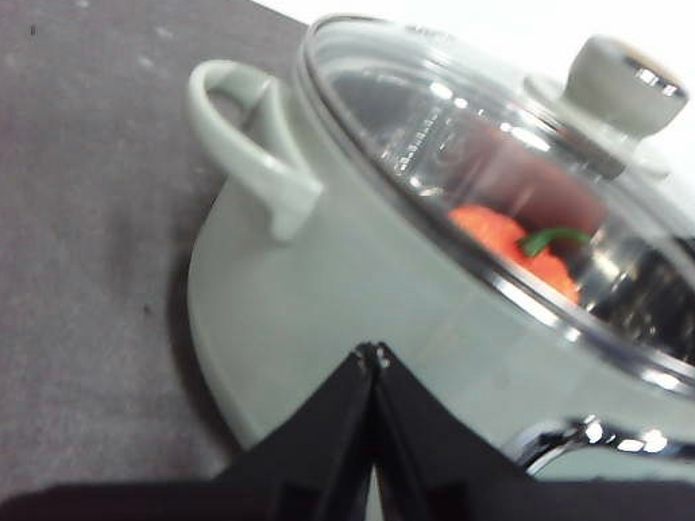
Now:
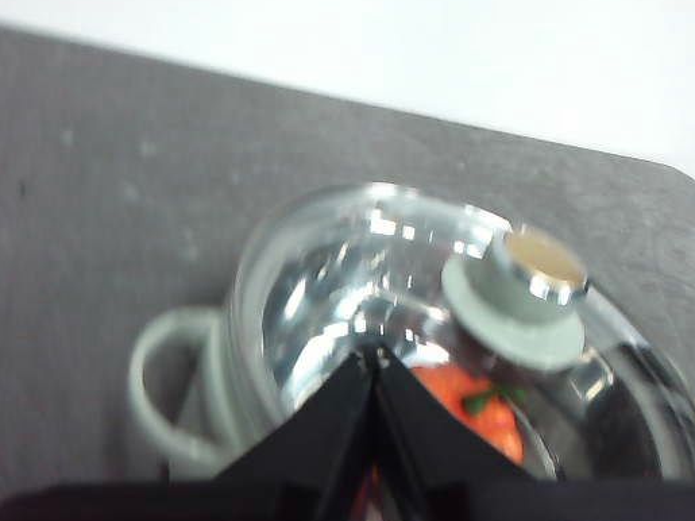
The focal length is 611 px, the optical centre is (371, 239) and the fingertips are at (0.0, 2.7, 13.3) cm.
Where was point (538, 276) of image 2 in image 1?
[646, 69]
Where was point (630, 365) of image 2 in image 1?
[685, 254]
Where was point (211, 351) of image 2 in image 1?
[273, 103]
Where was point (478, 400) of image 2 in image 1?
[536, 240]
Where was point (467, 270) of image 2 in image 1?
[554, 84]
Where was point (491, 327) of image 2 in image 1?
[587, 121]
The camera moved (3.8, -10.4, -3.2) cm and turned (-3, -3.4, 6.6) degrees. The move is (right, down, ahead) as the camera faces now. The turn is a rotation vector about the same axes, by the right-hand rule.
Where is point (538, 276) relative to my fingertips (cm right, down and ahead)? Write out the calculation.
Same point in image 1: (646, 69)
Lens distortion: small
With the camera's turn undone = (646, 69) rotated by (3, 3.4, -6.6) degrees = (672, -6)
Shift in y = -6 - 276 = -282 px
Pixels from centre = -6 - 239 = -245 px
Depth = (focal length * move down - pixels from centre * move ahead) / shift = (611 * (-10.4) - (-245) * (-3.2)) / (-282) = (-6354.4 - 784) / (-282) = -7138.4 / (-282) = 25.3 cm
Right of the camera = (x - centre x) * depth / focal length = (538 - 371) * 25.3 / 611 = 6.9 cm
Down from the camera = (y - centre y) * depth / focal length = (276 - 239) * 25.3 / 611 = 1.5 cm
From the fingertips = (right, down, depth) - fingertips = (6.9, 1.5, 25.3) - (0.0, 2.7, 13.3) = (6.9, -1.2, 12.0) cm
Between the fingers? no
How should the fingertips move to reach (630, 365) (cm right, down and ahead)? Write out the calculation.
Same point in image 1: (685, 254)
Lens distortion: small
With the camera's turn undone = (685, 254) rotated by (3, 3.4, -6.6) degrees = (731, 182)
Shift in y = 182 - 365 = -183 px
Pixels from centre = 182 - 239 = -57 px
Depth = (focal length * move down - pixels from centre * move ahead) / shift = (611 * (-10.4) - (-57) * (-3.2)) / (-183) = (-6354.4 - 182.4) / (-183) = -6536.8 / (-183) = 35.7 cm
Right of the camera = (x - centre x) * depth / focal length = (630 - 371) * 35.7 / 611 = 15.1 cm
Down from the camera = (y - centre y) * depth / focal length = (365 - 239) * 35.7 / 611 = 7.4 cm
From the fingertips = (right, down, depth) - fingertips = (15.1, 7.4, 35.7) - (0.0, 2.7, 13.3) = (15.1, 4.7, 22.4) cm
Between the fingers? no
